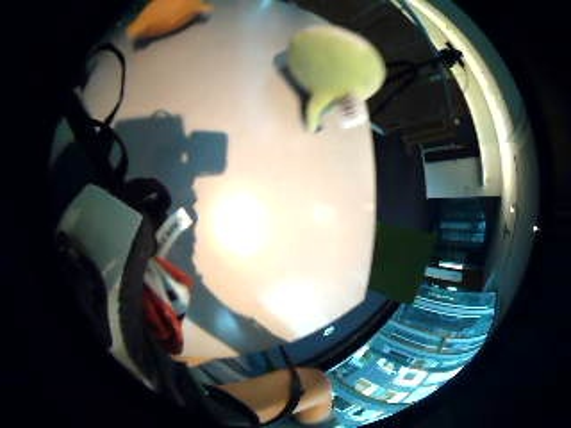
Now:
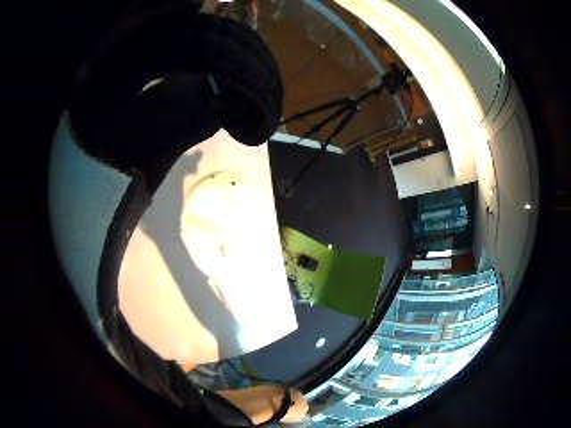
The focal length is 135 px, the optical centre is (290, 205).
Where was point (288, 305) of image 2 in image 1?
[365, 255]
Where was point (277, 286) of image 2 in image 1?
[364, 218]
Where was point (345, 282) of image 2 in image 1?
[388, 258]
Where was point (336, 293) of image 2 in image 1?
[376, 269]
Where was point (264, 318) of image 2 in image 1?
[343, 268]
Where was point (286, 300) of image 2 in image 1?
[366, 246]
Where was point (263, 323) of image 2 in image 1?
[338, 278]
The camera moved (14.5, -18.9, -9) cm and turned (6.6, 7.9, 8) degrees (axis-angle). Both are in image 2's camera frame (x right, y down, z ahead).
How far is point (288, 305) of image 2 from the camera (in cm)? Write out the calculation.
Same point in image 1: (365, 255)
Lens distortion: too large to triangulate
Depth by eye ≈ 34.7 cm
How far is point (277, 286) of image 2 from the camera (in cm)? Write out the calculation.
Same point in image 1: (364, 218)
Lens distortion: too large to triangulate
Depth by eye ≈ 33.7 cm
